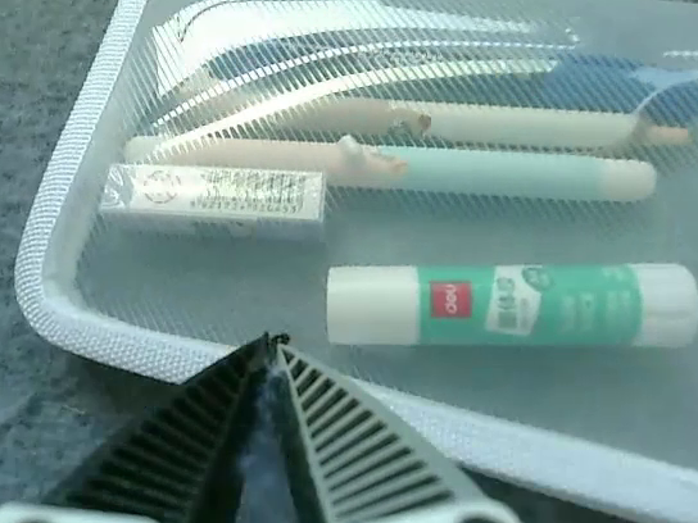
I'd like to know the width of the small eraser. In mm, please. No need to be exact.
19 mm
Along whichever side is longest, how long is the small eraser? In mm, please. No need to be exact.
63 mm
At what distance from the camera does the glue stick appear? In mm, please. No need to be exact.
139 mm
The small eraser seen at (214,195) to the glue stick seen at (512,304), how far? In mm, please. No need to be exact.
81 mm
